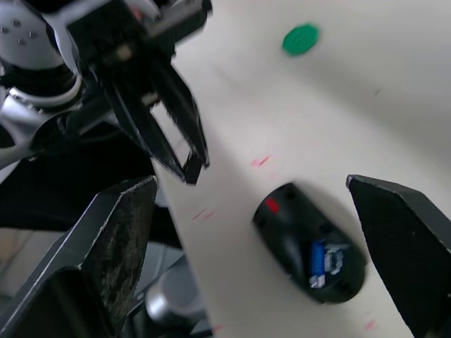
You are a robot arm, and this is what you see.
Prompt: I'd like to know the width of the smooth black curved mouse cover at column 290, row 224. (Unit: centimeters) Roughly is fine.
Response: 5cm

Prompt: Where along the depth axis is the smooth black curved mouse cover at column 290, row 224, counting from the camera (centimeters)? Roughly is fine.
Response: 23cm

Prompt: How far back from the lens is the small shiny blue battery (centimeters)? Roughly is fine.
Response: 21cm

